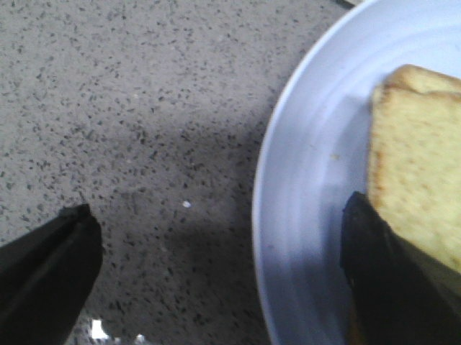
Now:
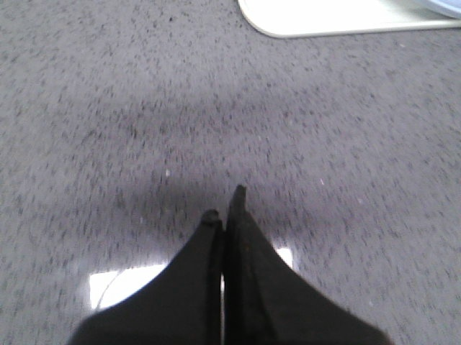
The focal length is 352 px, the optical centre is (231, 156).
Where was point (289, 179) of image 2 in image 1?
hidden
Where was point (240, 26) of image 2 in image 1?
out of view
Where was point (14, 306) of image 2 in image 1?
out of view
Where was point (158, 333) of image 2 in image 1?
on the gripper
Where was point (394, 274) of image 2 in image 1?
out of view
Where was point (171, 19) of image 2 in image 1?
out of view
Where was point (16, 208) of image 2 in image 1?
out of view
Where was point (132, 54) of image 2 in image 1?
[153, 20]
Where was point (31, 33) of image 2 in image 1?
out of view
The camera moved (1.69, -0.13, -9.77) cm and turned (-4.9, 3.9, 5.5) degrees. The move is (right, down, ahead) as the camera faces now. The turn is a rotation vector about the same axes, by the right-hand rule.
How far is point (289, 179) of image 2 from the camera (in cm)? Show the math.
Same point in image 1: hidden, so can't triangulate
Depth ≈ 25.6 cm
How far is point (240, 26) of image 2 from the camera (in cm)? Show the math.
Same point in image 1: out of view, so can't triangulate
Depth ≈ 27.0 cm
